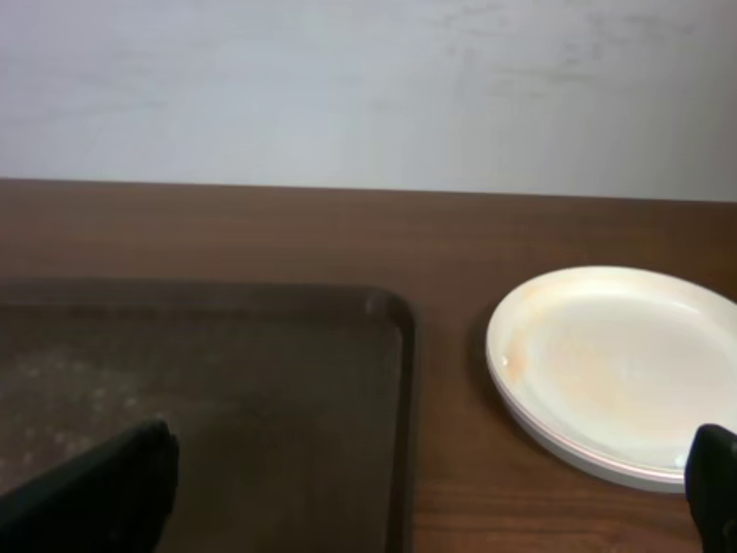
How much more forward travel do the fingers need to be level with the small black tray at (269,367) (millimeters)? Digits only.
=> 221
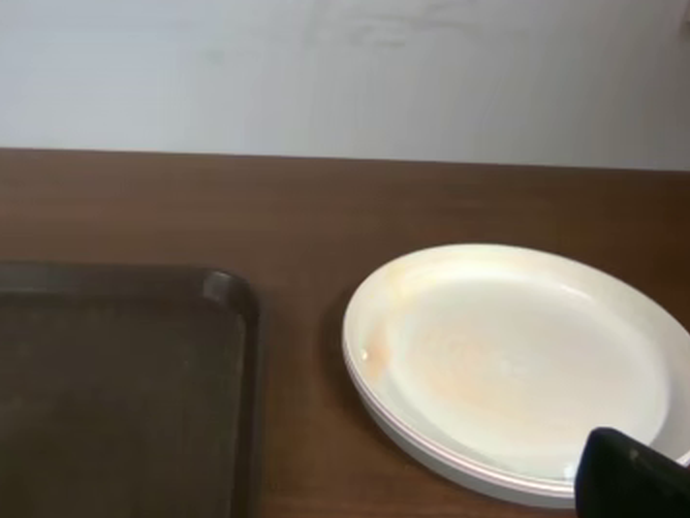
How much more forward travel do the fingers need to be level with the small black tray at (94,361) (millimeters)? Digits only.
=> 222
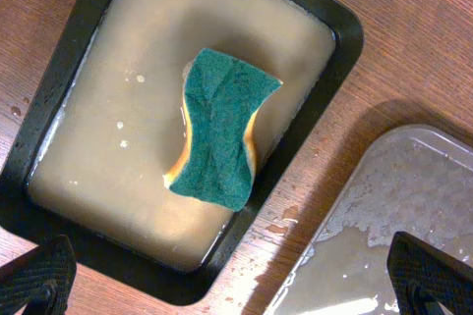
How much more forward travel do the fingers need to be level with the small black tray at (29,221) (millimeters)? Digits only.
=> 137
